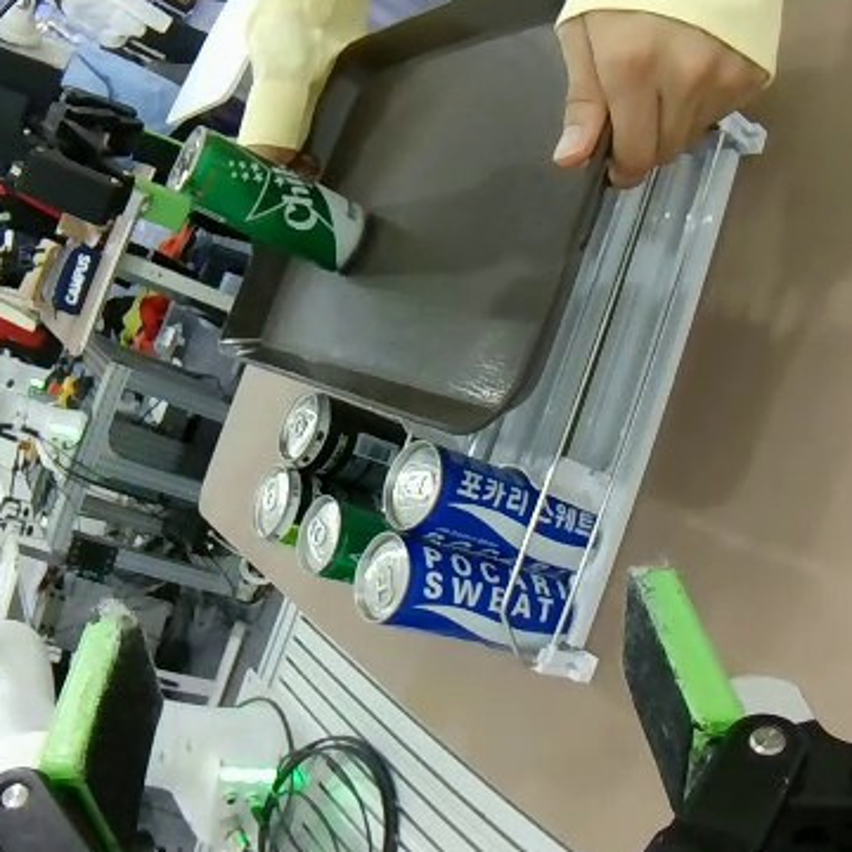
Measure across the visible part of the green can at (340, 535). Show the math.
True size: about 5.1 cm
Edge pixels: (328, 579), (351, 501)
Apparent size = sqrt((351 - 328)^2 + (579 - 501)^2) = 81 px
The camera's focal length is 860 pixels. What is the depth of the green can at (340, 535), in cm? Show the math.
Depth = focal length * true size / apparent size = 860 * 5.1 / 81 = 54.1 cm
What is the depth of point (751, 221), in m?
0.529
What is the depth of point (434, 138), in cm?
57.8
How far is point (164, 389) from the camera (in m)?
2.537
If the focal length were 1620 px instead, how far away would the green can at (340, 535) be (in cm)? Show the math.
Depth = focal length * true size / apparent size = 1620 * 5.1 / 81 = 102.0 cm
